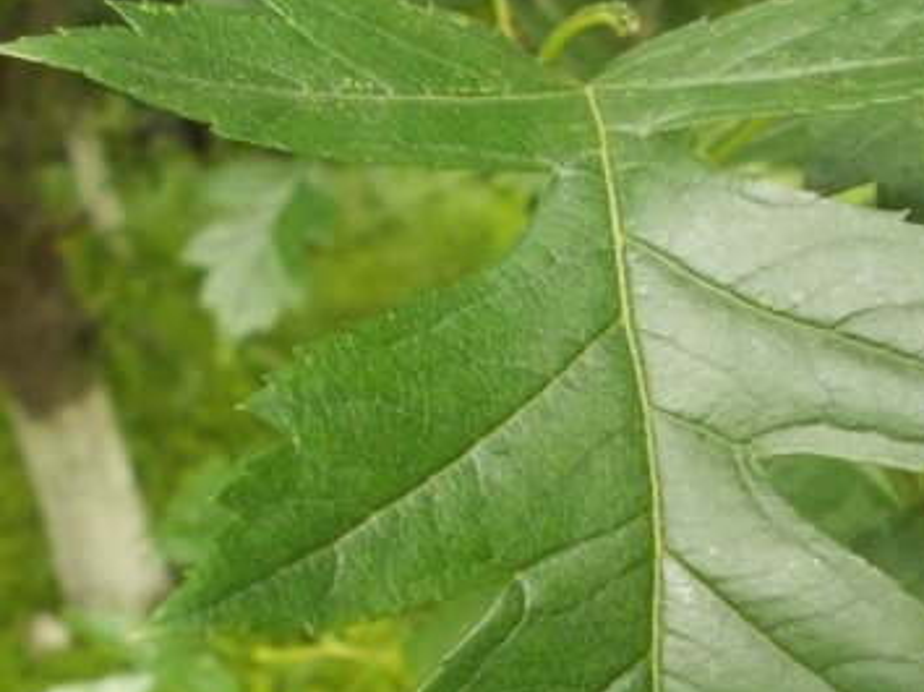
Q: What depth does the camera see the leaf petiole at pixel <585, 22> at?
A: Its depth is about 25.5 cm.
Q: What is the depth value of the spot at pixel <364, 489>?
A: 20.3 cm.
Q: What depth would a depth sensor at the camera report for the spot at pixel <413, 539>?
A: Approximately 20.4 cm.
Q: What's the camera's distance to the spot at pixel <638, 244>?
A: It's about 21.7 cm away.
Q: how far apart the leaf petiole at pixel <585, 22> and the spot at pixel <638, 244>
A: Straight line: 5.1 cm.
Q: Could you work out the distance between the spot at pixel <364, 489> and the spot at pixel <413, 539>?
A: Close to 0.7 cm.
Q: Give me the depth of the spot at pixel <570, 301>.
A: About 21.4 cm from the camera.
